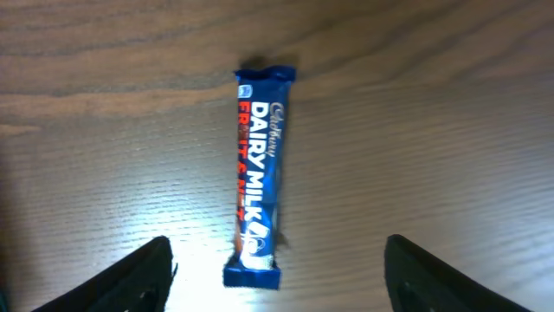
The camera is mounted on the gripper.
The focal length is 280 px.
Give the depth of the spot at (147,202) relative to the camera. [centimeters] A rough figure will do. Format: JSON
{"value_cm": 20}
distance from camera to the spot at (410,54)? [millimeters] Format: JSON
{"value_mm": 186}
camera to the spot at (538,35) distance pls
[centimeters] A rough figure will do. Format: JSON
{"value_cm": 19}
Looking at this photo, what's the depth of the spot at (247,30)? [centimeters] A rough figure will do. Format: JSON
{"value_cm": 18}
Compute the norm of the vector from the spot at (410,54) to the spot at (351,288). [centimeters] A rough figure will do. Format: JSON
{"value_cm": 17}
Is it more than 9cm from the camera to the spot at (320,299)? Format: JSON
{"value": true}
